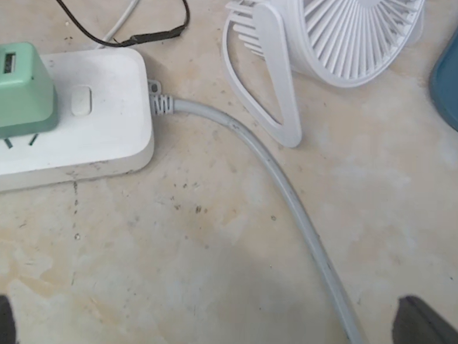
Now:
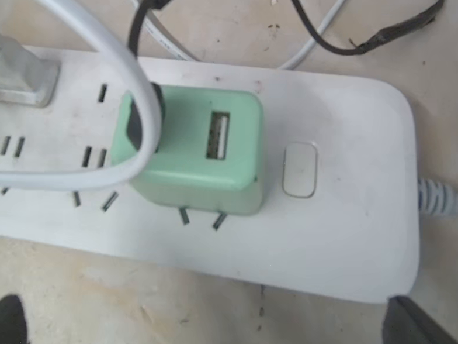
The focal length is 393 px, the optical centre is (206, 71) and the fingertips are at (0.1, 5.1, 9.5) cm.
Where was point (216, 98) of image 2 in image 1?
[8, 47]
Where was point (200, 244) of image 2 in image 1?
[21, 156]
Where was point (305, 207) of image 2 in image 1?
[86, 120]
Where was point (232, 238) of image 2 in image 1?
[42, 147]
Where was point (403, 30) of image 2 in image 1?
[156, 37]
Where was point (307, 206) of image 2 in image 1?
[87, 119]
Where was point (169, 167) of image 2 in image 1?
out of view
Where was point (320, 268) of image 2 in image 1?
[97, 147]
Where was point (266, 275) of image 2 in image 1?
[66, 160]
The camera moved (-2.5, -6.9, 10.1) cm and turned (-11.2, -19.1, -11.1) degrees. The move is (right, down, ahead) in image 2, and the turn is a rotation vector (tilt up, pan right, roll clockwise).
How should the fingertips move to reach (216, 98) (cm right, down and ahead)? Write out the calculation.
Match in image 1: (8, 47)
Lens distortion: small
Without the rotation = (8, 47) rotated by (11.2, 19.1, 11.1) degrees = (163, -50)
Shift in y = -50 − 98 = -148 px
Pixels from centre = -50 − 71 = -121 px
Depth = (focal length × move down − pixels from centre × move ahead) / shift = (393 × (-6.9) − (-121) × 10.1) / (-148) = (-2711.7 − (-1222.1)) / (-148) = -1489.6 / (-148) = 10.1 cm
Right of the camera = (x − centre x) × depth / focal length = (216 − 206) × 10.1 / 393 = 0.3 cm
Down from the camera = (y − centre y) × depth / focal length = (98 − 71) × 10.1 / 393 = 0.7 cm
Offset = (right, down, depth) − fingertips = (0.3, 0.7, 10.1) − (0.1, 5.1, 9.5) = (0.2, -4.4, 0.6) cm
Between the fingers? no
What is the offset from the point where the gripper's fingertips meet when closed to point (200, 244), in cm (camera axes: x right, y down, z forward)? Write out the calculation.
Match in image 1: (21, 156)
Lens distortion: small
Without the rotation = (21, 156) rotated by (11.2, 19.1, 11.1) degrees = (161, 52)
Shift in y = 52 − 244 = -192 px
Pixels from centre = 52 − 71 = -19 px
Depth = (focal length × move down − pixels from centre × move ahead) / shift = (393 × (-6.9) − (-19) × 10.1) / (-192) = (-2711.7 − (-191.9)) / (-192) = -2519.8 / (-192) = 13.1 cm
Right of the camera ≈ -0.2 cm
Down from the camera ≈ 5.3 cm
Offset = (right, down, depth) − fingertips = (-0.2, 5.3, 13.1) − (0.1, 5.1, 9.5) = (-0.3, 0.2, 3.6) cm
Between the fingers? no
